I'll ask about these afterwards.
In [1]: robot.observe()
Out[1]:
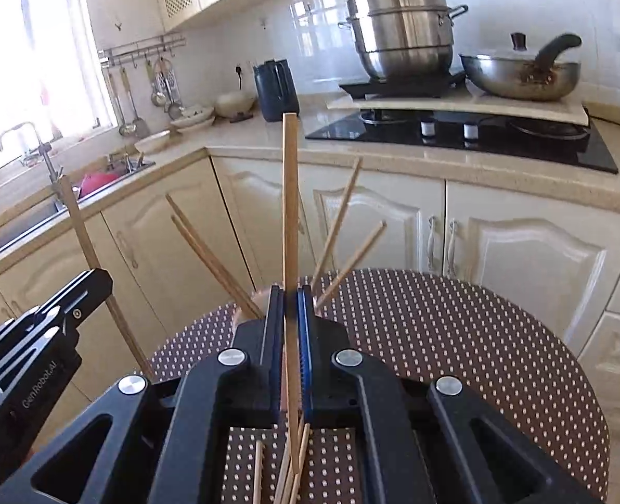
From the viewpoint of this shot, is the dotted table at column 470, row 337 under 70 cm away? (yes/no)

yes

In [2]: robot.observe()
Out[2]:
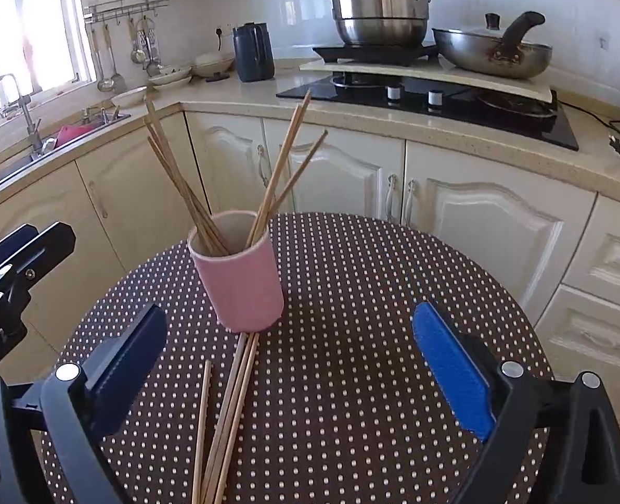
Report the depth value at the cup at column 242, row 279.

29.6 cm

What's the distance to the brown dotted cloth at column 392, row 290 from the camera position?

37.6 cm

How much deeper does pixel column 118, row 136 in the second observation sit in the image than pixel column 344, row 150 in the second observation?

14.0 cm

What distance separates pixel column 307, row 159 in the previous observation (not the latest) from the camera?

76.0 cm

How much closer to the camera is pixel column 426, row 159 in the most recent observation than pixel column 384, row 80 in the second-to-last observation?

11.3 cm

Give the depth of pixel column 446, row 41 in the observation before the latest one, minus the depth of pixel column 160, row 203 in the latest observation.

-45.7 cm

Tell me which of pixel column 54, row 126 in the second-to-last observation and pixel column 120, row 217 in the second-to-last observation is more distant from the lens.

pixel column 54, row 126 in the second-to-last observation

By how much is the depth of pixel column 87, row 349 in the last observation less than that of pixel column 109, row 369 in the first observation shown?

62.6 cm

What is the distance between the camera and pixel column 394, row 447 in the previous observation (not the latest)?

5.4 cm

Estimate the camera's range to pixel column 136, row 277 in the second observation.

42.2 cm

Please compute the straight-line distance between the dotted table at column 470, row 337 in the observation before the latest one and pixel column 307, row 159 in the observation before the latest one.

56.9 cm

